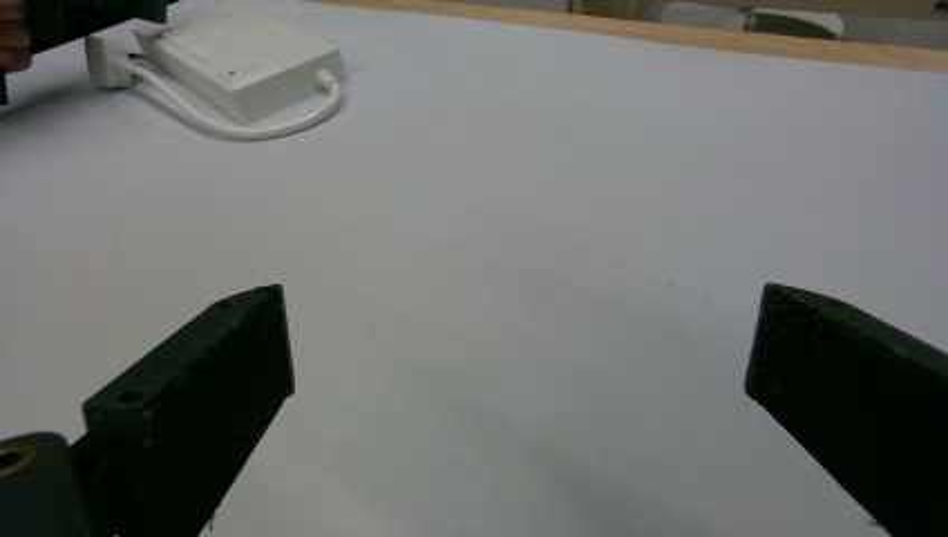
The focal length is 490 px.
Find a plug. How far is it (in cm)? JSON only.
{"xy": [106, 52], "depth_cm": 37.1}
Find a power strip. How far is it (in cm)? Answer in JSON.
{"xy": [249, 61], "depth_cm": 34.2}
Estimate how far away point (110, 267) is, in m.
0.234
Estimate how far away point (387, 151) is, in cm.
28.5
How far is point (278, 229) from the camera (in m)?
0.242
